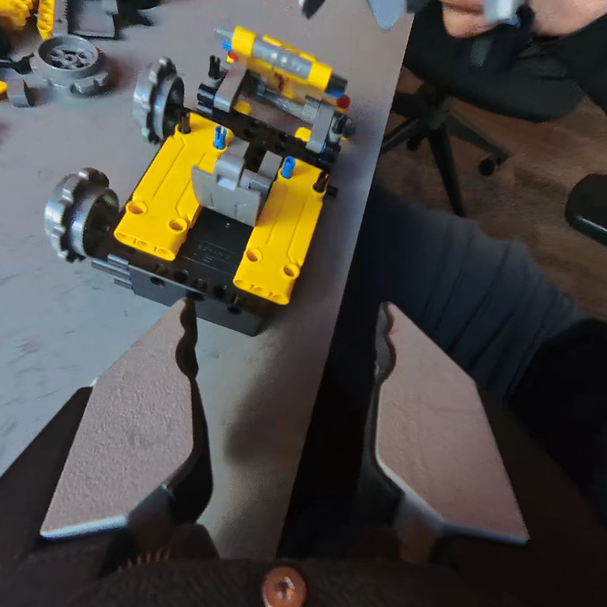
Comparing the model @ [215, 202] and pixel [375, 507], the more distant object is the model @ [215, 202].
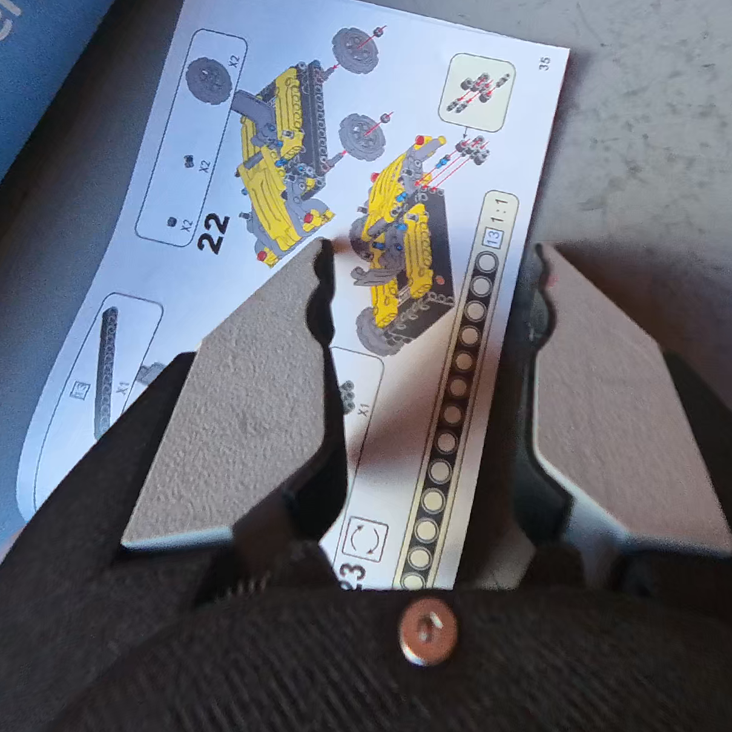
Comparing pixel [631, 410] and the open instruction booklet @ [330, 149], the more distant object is the open instruction booklet @ [330, 149].
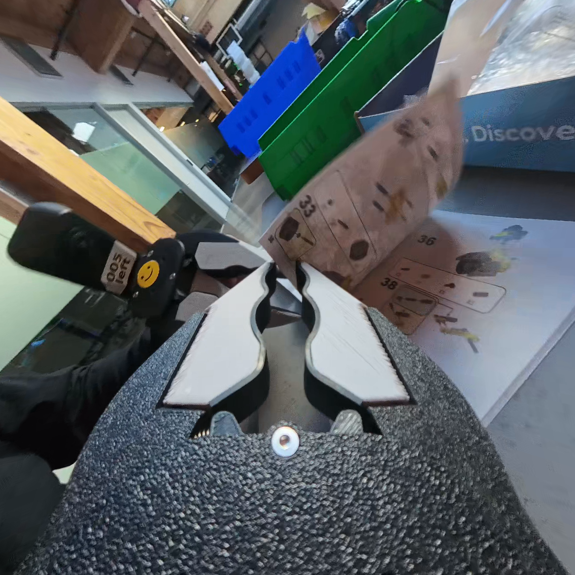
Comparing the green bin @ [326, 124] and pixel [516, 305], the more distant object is the green bin @ [326, 124].
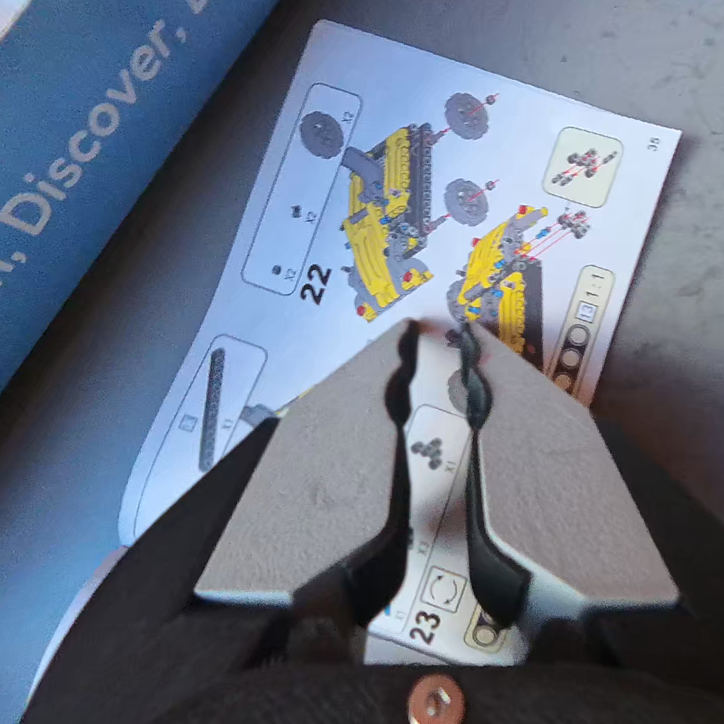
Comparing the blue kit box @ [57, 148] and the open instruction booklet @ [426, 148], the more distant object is the open instruction booklet.
